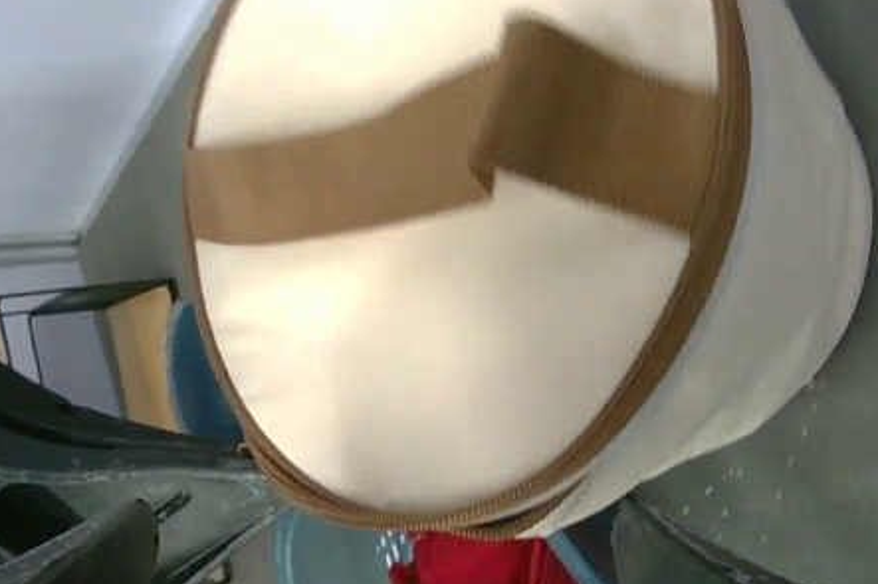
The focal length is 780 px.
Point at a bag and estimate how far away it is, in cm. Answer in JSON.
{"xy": [440, 230], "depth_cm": 17.8}
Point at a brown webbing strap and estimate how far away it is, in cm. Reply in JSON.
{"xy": [555, 115], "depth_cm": 15.2}
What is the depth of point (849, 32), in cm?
26.6
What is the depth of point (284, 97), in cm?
20.4
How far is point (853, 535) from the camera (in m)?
0.296
